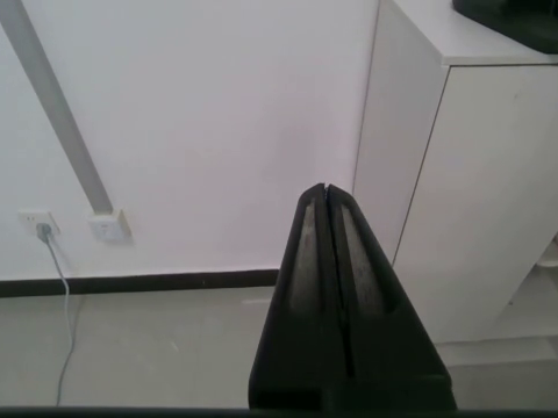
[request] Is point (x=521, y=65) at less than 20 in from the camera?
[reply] Yep
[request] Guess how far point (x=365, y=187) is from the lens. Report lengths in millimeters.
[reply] 599
